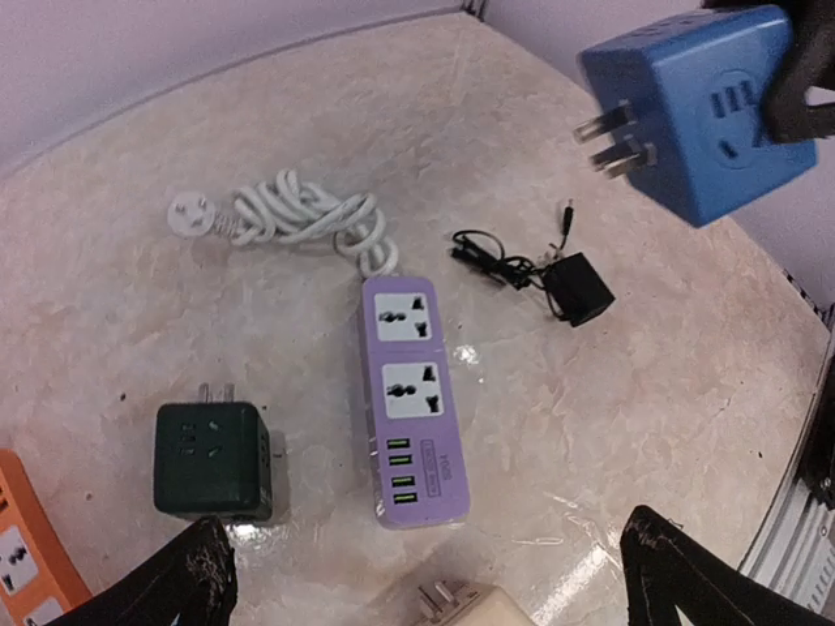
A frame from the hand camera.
> Does the purple power strip span less than 0.07 m in width?
yes
> Direction check: does moving the black cube adapter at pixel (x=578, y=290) to the purple power strip mean going left or right in the image?
left
> The black cube adapter stays where it is. Does the purple power strip need to move up or down in the image to get there?
up
